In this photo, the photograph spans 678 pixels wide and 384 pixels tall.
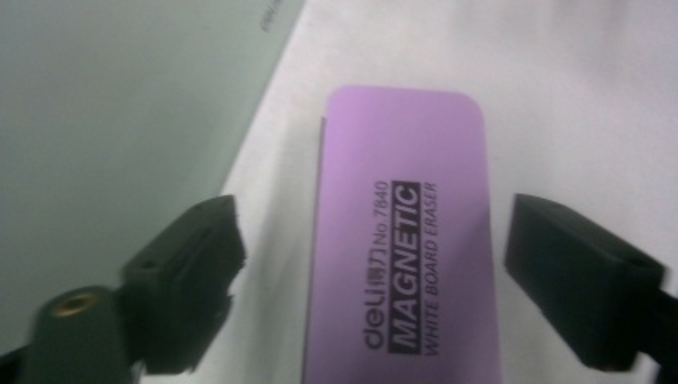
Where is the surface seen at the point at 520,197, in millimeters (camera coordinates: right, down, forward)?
(47, 1, 90)

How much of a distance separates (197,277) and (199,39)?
0.249ft

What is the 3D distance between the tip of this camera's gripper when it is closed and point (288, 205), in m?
0.032

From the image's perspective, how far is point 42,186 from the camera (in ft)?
0.246

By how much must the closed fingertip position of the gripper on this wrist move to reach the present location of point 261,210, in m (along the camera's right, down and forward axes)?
(-0.038, -0.001, 0.014)

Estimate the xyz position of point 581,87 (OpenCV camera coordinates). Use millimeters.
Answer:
(105, -46, 149)

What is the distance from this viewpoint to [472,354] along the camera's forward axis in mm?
90

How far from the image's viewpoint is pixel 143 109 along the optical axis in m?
0.093

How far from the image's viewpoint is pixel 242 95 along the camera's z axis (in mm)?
129

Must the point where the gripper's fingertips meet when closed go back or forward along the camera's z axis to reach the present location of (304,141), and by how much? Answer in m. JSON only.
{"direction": "forward", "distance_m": 0.023}

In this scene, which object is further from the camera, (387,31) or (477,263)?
(387,31)

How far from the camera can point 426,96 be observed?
112 mm

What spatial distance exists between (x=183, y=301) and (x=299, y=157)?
0.262 feet

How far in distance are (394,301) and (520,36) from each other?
13.6 cm

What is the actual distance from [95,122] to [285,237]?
0.217 ft

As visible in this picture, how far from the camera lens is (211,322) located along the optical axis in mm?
72

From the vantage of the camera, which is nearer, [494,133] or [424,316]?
[424,316]

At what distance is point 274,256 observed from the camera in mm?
123

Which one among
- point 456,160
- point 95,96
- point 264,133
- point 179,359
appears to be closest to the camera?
point 179,359

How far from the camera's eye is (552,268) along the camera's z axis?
0.251 ft

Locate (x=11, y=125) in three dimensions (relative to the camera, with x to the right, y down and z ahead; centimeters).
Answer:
(-6.5, -1.3, 6.9)

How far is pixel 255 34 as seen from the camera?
5.09 inches

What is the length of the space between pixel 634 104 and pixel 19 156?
8.24 inches

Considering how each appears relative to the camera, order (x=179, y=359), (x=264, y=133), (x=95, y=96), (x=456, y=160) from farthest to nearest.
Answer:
(x=264, y=133) → (x=456, y=160) → (x=95, y=96) → (x=179, y=359)

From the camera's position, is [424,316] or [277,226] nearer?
[424,316]

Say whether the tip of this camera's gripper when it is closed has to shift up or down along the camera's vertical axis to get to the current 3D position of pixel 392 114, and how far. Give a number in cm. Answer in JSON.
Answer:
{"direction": "up", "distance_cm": 3.2}

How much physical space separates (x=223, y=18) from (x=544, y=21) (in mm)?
142
